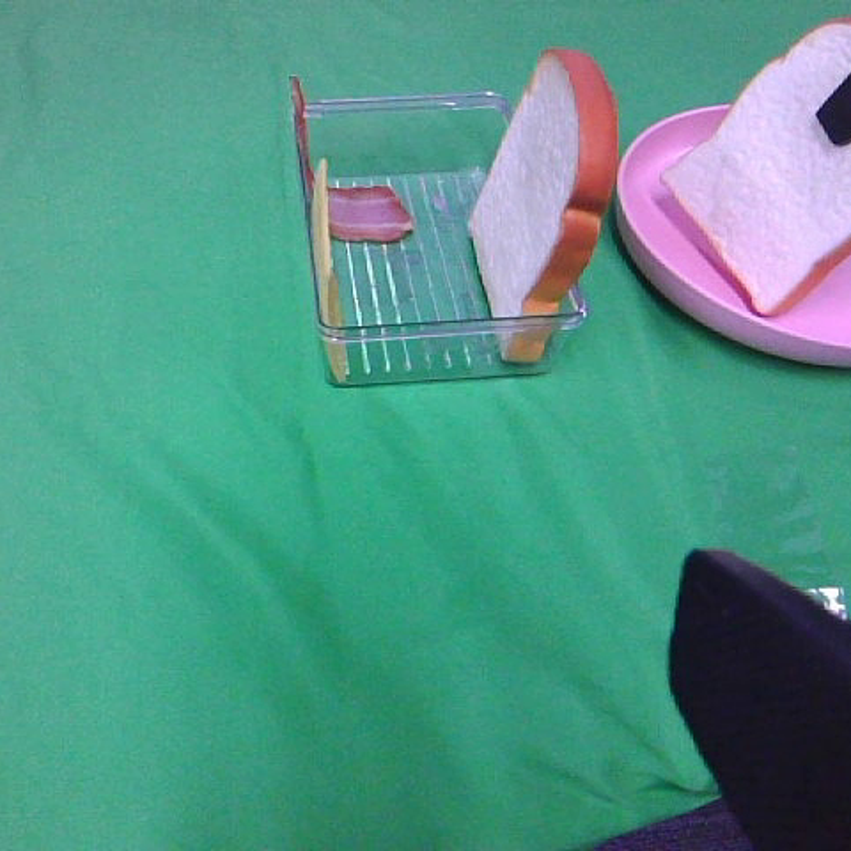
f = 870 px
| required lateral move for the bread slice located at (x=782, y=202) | Right. |
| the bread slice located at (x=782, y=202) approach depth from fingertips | 14.5 in. |
